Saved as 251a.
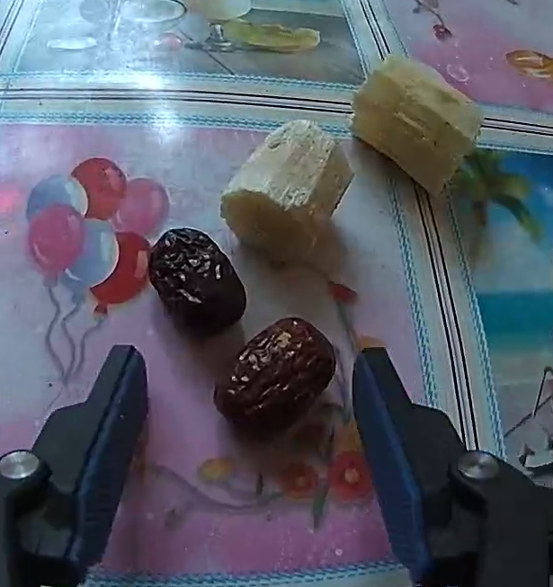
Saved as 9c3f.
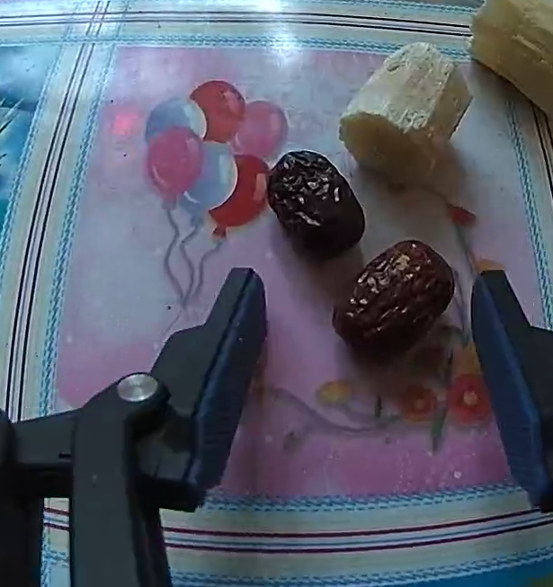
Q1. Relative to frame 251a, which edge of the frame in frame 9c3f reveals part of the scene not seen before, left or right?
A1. left

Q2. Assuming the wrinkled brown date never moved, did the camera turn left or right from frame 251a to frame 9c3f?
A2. left

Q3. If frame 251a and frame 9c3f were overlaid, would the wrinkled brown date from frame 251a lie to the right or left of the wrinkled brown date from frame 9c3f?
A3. left

